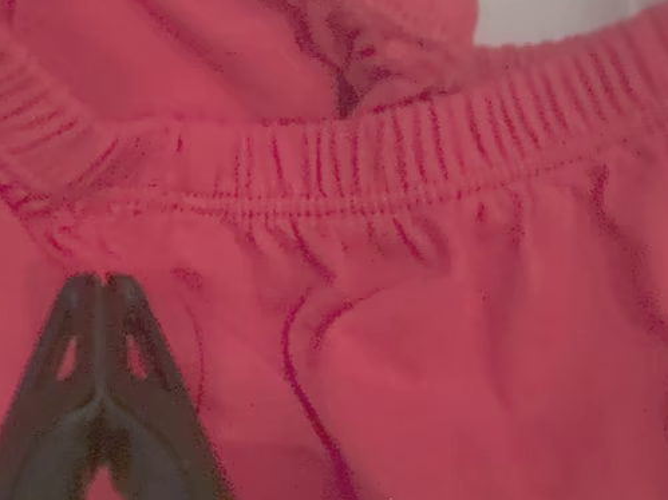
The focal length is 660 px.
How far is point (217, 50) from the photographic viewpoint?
0.426 ft

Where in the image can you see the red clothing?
[475, 354]

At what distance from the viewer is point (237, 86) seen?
13.6cm

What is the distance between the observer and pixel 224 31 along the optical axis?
129 millimetres

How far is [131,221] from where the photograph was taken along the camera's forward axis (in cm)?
11.6
